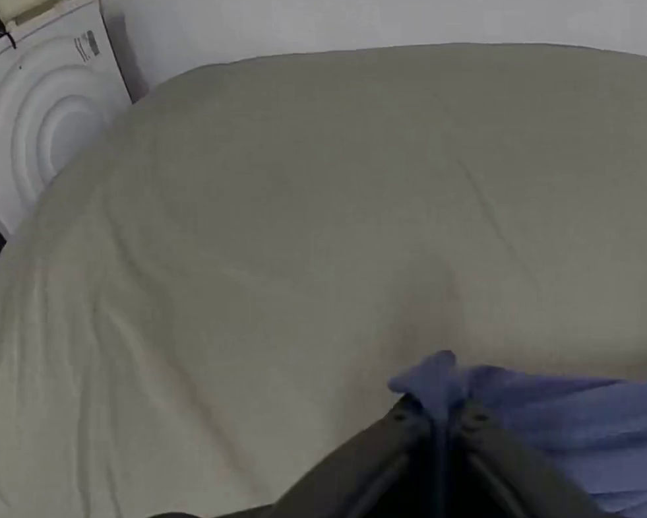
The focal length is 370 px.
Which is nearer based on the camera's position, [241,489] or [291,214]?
[241,489]

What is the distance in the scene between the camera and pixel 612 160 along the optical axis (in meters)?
0.329

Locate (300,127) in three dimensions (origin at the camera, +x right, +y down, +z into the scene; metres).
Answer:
(-0.040, -0.189, 0.530)

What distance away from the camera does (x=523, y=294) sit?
25.3 cm

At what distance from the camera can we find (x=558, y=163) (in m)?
0.346

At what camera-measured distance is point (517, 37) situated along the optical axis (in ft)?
2.396

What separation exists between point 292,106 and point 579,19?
2.428 ft

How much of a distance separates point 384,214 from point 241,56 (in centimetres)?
87.0

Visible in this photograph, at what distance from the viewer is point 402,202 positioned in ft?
1.181

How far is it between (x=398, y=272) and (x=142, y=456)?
10.11 inches

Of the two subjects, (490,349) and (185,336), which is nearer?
(490,349)

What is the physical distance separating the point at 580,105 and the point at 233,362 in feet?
1.845

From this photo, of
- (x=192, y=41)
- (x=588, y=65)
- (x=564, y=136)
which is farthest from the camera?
(x=192, y=41)

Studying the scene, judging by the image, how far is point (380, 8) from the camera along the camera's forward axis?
787mm

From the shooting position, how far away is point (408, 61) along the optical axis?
0.681 m

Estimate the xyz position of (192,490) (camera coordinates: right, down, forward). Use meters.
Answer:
(-0.103, 0.158, 0.228)

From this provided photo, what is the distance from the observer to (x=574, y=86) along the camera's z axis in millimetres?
481

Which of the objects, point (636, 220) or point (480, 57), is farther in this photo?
point (480, 57)

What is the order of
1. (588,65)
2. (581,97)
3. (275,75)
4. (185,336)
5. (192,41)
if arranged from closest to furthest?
(185,336) < (581,97) < (588,65) < (275,75) < (192,41)

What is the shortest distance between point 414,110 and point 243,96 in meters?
0.367

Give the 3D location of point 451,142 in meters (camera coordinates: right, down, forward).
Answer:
(0.149, -0.142, 0.416)

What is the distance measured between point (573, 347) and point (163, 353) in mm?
326

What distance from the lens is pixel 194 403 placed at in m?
0.271
